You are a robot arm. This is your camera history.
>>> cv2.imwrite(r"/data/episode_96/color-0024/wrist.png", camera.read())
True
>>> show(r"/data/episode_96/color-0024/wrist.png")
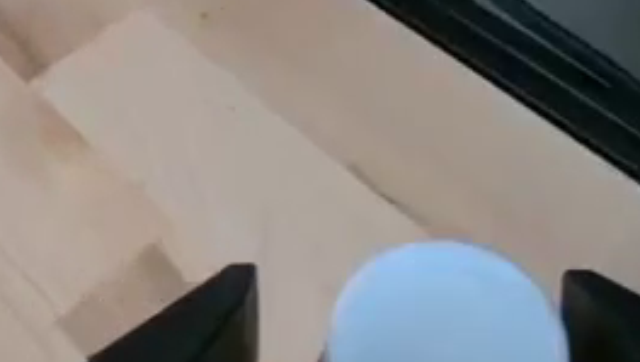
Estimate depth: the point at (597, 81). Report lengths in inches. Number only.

9.2

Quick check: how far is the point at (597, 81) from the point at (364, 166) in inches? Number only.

3.0

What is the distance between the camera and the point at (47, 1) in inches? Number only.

10.3

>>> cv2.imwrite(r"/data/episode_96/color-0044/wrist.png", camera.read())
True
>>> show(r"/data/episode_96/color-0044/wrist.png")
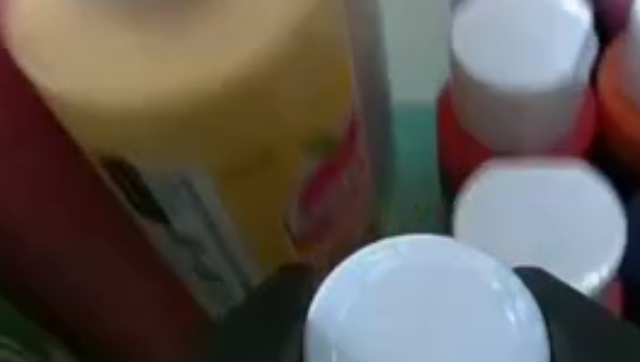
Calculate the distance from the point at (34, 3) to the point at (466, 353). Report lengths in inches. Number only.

3.0

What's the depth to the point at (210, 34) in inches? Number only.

4.2

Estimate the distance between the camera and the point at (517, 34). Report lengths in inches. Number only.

5.6

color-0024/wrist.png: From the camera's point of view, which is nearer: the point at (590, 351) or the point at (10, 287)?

point at (590, 351)

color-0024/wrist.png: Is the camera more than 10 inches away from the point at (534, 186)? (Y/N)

N

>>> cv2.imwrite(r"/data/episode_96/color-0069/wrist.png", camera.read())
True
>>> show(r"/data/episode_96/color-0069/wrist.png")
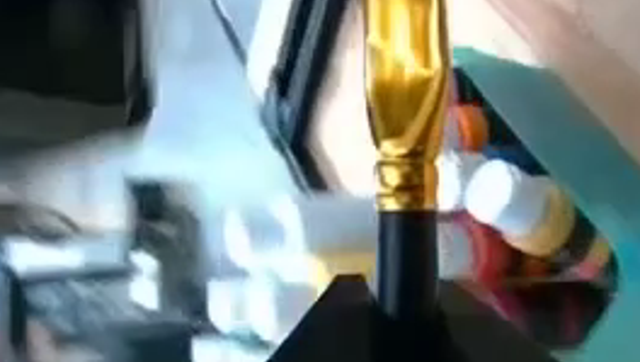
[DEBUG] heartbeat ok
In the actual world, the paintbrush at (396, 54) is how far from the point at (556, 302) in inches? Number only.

11.9

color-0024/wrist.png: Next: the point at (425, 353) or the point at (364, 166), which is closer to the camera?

point at (425, 353)

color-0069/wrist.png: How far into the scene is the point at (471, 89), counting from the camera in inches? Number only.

15.3

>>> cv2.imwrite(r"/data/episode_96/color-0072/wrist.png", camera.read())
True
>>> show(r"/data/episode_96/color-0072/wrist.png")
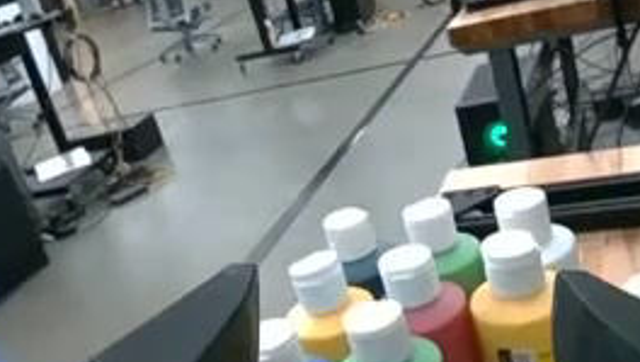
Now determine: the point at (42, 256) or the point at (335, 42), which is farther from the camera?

point at (335, 42)

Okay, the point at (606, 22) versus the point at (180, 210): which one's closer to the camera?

point at (606, 22)

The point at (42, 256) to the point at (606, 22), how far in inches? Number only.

105.2

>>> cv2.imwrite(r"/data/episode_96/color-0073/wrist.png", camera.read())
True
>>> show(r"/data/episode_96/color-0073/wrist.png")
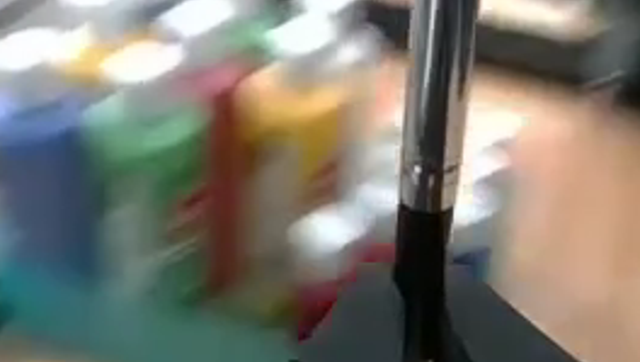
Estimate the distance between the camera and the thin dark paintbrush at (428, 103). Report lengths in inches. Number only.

3.9

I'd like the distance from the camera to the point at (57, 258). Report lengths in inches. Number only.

14.6

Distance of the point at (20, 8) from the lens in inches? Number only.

97.7

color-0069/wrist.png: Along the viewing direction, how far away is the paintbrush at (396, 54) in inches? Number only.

3.6

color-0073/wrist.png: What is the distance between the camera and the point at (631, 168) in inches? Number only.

23.3

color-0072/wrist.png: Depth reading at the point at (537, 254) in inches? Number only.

14.3

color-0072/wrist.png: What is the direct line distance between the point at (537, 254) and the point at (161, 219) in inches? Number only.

130.5

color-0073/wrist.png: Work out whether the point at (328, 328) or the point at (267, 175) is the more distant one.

point at (267, 175)

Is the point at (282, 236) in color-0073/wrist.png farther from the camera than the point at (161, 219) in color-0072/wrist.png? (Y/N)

N

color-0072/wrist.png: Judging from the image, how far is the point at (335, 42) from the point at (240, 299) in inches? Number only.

232.1

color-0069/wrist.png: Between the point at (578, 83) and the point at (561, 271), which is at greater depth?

point at (578, 83)

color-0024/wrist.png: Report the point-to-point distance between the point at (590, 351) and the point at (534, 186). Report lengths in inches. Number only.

5.0

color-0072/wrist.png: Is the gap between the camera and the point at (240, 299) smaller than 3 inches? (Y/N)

N

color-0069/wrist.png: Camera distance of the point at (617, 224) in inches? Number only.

12.2

